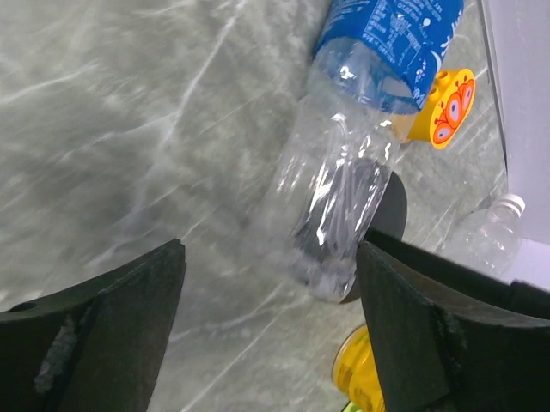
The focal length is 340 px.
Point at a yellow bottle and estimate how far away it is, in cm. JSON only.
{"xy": [354, 369], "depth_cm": 27.9}
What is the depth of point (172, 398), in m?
0.19
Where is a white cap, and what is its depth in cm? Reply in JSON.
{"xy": [510, 201], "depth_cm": 38.3}
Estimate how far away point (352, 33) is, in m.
0.15
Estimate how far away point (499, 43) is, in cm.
33.4
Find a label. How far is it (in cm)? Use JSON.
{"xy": [409, 32], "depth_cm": 15.9}
